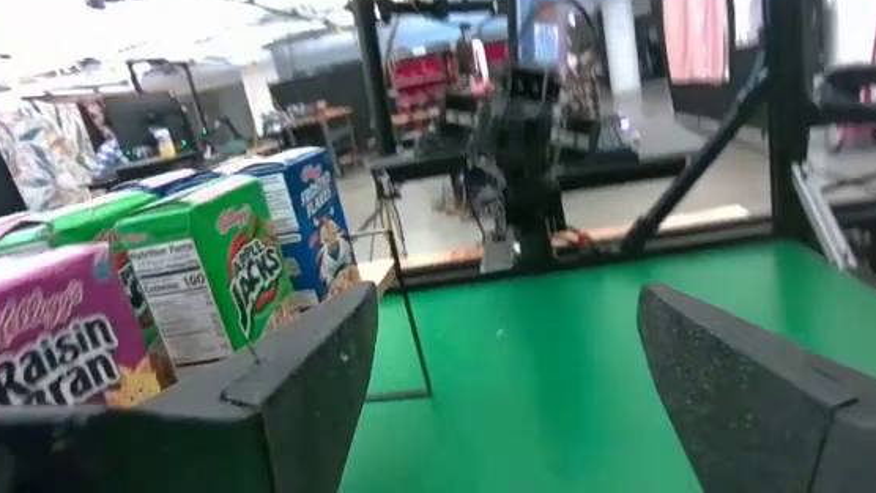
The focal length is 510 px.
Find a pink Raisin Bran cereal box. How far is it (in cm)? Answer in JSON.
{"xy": [51, 350], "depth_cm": 16.6}
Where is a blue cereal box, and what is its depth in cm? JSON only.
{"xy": [292, 172], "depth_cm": 35.2}
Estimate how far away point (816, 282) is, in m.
0.587
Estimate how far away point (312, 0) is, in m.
4.813
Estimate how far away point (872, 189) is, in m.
0.786
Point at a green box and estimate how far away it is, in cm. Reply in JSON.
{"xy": [197, 238], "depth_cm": 24.3}
